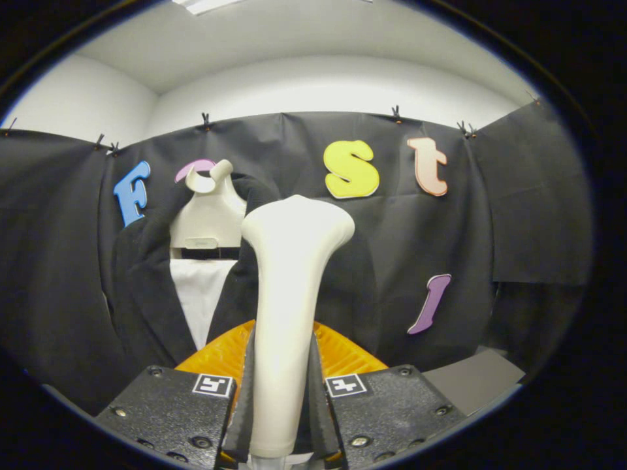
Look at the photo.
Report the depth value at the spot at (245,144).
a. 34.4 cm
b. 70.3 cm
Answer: b
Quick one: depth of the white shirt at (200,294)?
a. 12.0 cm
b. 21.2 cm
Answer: b
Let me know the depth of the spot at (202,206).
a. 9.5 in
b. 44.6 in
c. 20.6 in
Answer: a
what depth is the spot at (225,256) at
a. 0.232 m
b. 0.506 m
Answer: a
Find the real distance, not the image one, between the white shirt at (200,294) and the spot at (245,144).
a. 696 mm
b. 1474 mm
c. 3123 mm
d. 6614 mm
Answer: a
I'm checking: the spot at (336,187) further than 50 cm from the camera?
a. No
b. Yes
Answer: b
